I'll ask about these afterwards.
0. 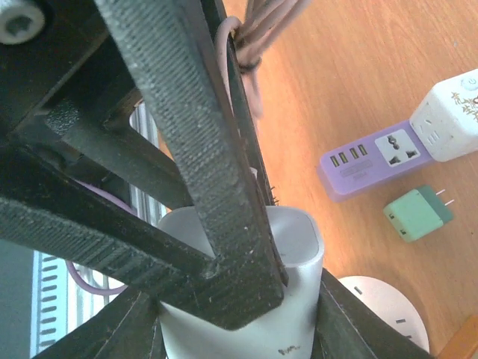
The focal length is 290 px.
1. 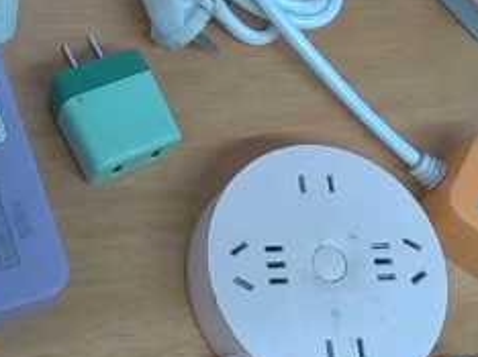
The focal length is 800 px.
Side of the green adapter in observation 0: right.
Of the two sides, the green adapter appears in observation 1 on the left.
